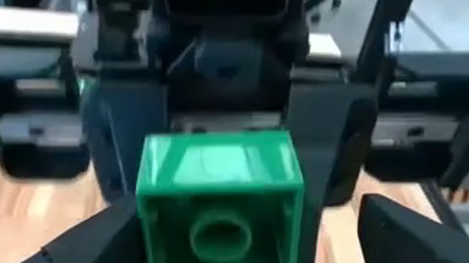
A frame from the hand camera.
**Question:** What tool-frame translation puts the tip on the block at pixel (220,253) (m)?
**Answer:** Move the gripper 0.010 m to the left, 0.001 m down and 0.013 m back.

